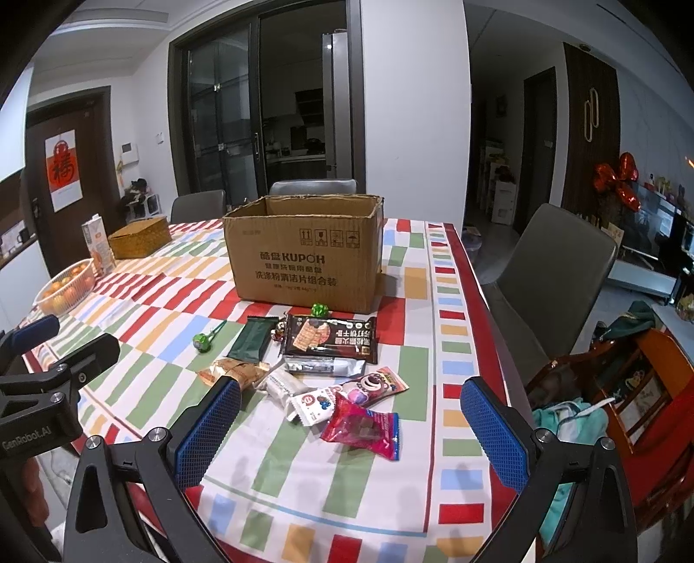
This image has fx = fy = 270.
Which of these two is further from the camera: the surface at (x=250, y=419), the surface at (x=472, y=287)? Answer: The surface at (x=472, y=287)
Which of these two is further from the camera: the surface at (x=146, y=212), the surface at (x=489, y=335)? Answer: The surface at (x=146, y=212)
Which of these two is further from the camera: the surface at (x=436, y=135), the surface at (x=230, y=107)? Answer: The surface at (x=230, y=107)
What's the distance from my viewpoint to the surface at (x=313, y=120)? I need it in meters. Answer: 3.23m
